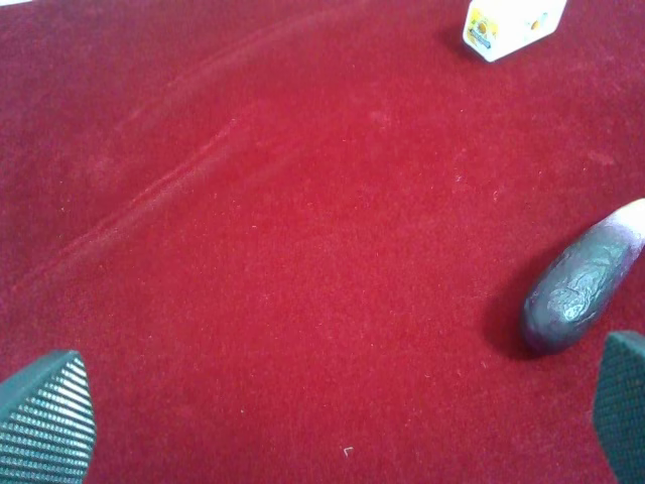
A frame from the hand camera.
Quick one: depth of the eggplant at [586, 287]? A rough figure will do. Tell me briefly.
Approximately 37 cm.
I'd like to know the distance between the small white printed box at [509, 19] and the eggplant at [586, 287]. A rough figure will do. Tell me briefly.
Looks like 25 cm.
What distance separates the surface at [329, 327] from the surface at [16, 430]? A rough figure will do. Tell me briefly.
Approximately 31 cm.
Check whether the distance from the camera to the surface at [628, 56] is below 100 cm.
Yes.
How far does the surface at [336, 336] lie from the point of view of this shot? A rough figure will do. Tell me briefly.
Roughly 39 cm.
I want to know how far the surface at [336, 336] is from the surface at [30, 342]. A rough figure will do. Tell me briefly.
Roughly 19 cm in a straight line.
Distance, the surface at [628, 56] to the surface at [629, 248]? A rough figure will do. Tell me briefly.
Straight line: 24 cm.
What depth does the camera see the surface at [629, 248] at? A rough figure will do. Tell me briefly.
39 cm, roughly.
